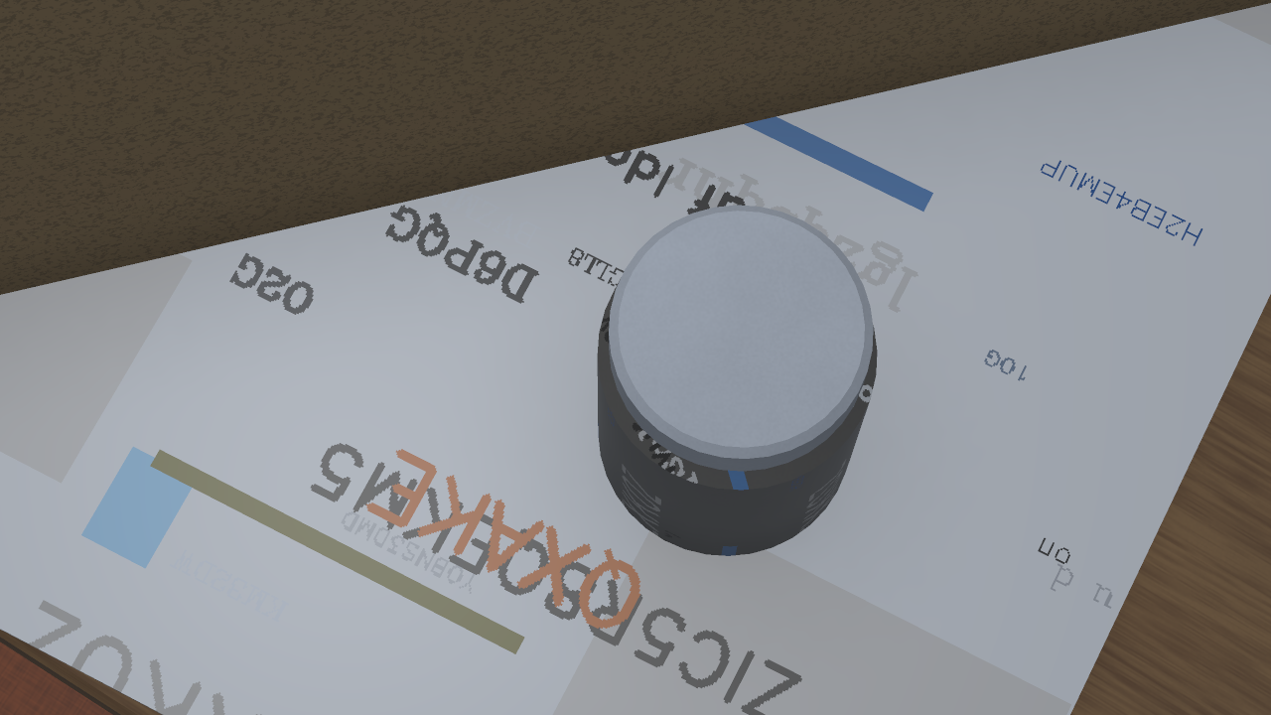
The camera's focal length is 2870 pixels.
[request] What's the depth of the jar at (733, 378) in this frame in inches? Digits only.
[reply] 24.2
[request] So how far is the point at (390, 3) from the jar at (733, 378) in inches? Digits only.
[reply] 4.2
[request] If I drew a straight line from the point at (905, 428) to the point at (86, 690), how long would it be in inches? Digits only.
[reply] 8.2
[request] What's the depth of the point at (437, 125) in this frame in inches? Digits only.
[reply] 26.7
[request] How far is the point at (160, 189) from the point at (496, 680) in inches? Digits only.
[reply] 5.6
[request] how far the point at (437, 125) from the point at (260, 185)
[inches] Digits only.
[reply] 1.8
[request] Camera distance of the point at (160, 189) in inches? Digits only.
[reply] 26.6
[request] Tell me the distance from the viewpoint to the point at (496, 680). [inches] Digits only.
[reply] 27.2
